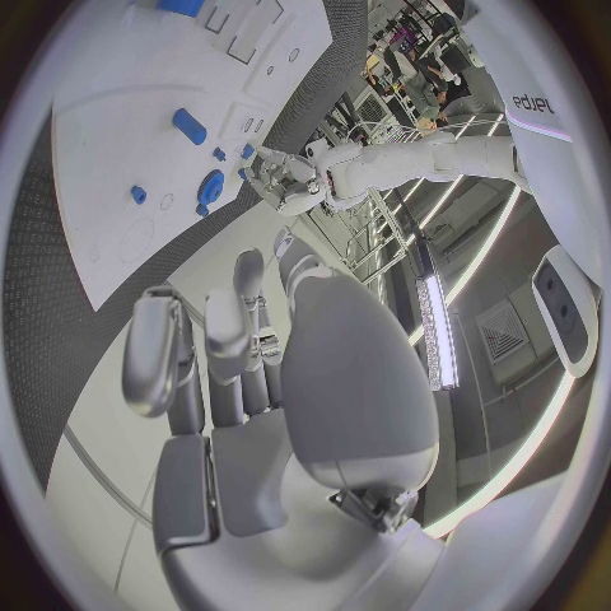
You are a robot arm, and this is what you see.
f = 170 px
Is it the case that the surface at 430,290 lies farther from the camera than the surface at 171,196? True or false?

True

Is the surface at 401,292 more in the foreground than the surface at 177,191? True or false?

False

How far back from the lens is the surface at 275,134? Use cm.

35.1

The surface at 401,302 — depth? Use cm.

257.2

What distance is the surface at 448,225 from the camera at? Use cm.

233.5

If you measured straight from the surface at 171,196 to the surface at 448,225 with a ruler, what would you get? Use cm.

379.7

